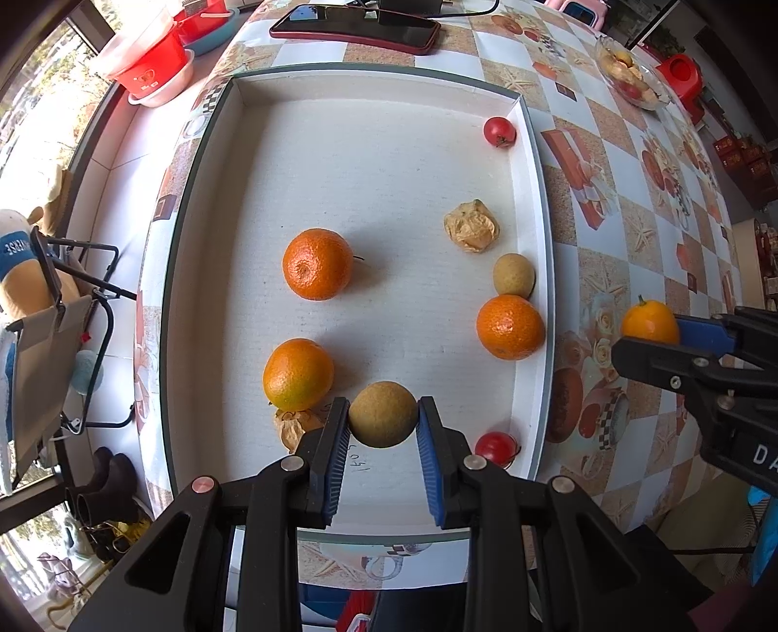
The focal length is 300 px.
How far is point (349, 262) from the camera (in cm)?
14.5
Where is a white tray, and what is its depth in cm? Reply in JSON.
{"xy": [368, 154], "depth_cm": 17.0}
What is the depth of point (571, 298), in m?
0.179
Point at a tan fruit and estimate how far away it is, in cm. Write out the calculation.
Position in the image: (384, 413)
Opposite edges: (348, 414), (417, 414)
Size in pixels = 417 - 348 = 69 px
Physical size: about 2.6 cm
Distance = focal length * physical size / size in pixels = 300 * 2.6 / 69 = 11.3 cm
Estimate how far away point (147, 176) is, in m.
0.621
